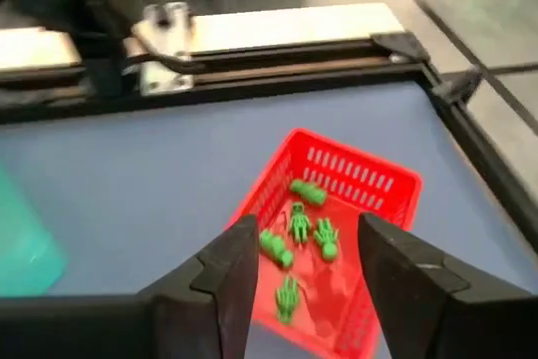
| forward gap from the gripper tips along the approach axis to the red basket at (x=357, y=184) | 0.170 m |
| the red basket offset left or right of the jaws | right 0.062 m |
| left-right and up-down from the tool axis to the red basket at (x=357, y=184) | right 0.062 m / down 0.049 m |
